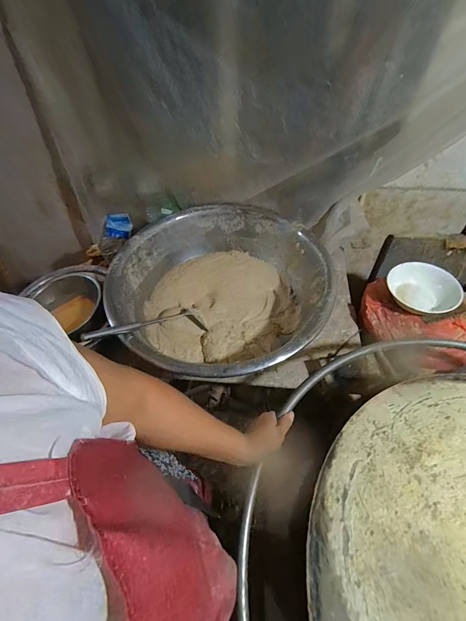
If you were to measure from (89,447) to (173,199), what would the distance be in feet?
3.201

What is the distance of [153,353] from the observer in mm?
650

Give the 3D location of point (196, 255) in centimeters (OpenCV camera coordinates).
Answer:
(-13.0, -19.3, 104.4)

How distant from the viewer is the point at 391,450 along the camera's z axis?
48.9 centimetres

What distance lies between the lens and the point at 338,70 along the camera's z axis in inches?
28.15

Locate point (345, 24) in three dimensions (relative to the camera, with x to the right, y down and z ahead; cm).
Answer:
(25.5, -65.0, 67.4)

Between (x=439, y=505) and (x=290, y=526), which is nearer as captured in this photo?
(x=439, y=505)

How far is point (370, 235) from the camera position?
1040 millimetres

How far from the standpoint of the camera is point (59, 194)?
3.669 feet

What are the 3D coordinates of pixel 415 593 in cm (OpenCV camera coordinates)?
(23.8, 36.8, 38.6)

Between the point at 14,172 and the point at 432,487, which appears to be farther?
the point at 14,172

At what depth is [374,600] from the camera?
384mm

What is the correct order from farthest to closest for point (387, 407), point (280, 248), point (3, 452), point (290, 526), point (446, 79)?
point (290, 526)
point (280, 248)
point (446, 79)
point (387, 407)
point (3, 452)

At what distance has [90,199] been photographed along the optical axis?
1099 mm

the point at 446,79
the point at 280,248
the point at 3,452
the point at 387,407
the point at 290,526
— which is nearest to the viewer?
the point at 3,452

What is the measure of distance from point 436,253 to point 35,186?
1.475m

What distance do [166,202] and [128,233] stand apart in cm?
22.3

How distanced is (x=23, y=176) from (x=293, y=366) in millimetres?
1180

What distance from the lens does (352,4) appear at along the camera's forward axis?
0.648 metres

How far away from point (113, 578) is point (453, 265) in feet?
4.197

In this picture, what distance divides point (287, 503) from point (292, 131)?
1.261 metres

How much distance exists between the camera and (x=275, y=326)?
878mm
